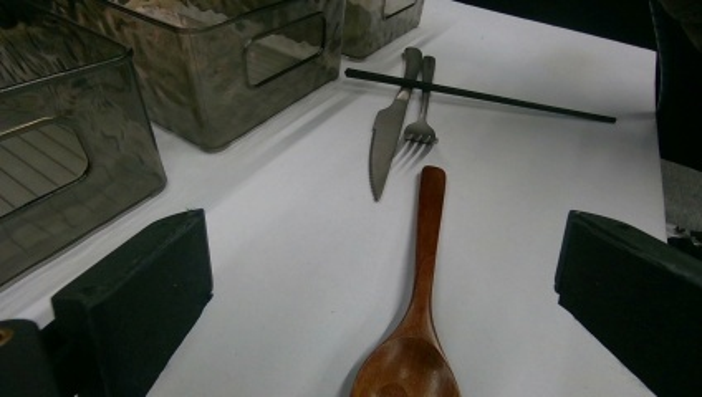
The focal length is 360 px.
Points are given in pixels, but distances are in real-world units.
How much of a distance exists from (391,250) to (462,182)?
0.256ft

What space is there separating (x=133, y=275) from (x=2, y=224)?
12.9 centimetres

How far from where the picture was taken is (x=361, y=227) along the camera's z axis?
0.199m

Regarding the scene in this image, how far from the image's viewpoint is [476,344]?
0.517ft

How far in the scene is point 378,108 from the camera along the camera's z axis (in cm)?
28.8

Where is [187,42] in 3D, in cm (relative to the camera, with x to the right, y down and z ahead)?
(-8.2, -7.9, 18.0)

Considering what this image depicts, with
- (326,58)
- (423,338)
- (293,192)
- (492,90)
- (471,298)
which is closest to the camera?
(423,338)

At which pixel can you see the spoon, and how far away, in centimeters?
[418, 305], 15.7 centimeters

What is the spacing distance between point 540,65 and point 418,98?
17.7 cm

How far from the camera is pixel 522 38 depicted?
1.432 ft

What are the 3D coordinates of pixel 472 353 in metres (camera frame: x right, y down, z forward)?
(0.052, 0.067, 0.155)

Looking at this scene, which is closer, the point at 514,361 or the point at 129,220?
the point at 514,361

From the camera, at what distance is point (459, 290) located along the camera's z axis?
0.177 meters

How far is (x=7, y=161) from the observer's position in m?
0.204

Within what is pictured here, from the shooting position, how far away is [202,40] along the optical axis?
18.3cm

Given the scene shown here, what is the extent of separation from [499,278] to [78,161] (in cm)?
24.5

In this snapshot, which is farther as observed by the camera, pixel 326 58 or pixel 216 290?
pixel 326 58

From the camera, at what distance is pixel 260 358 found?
5.67 inches
